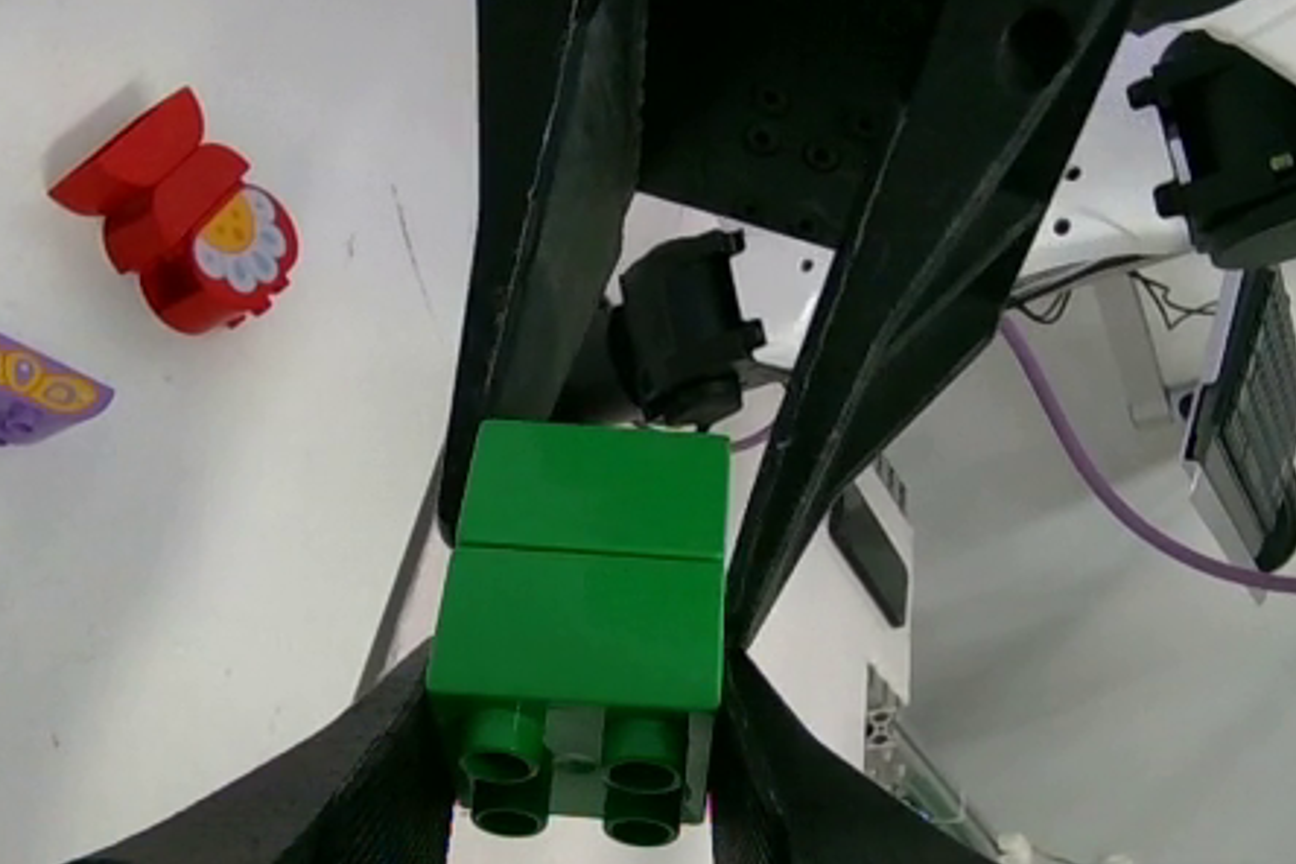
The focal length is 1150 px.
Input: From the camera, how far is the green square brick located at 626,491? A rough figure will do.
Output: I'd estimate 14 cm.
